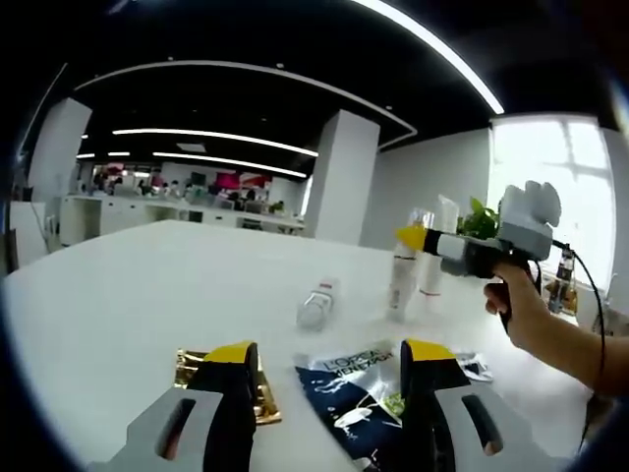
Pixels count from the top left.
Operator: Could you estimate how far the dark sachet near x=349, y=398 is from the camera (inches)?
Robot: 4.4
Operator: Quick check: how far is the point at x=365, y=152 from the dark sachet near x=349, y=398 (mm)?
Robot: 3148
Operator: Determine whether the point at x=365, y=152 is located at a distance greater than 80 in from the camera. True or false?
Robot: true
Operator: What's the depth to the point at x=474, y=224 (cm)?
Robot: 74.4
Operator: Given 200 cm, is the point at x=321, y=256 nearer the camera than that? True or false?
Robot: true
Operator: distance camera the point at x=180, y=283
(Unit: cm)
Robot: 22.9
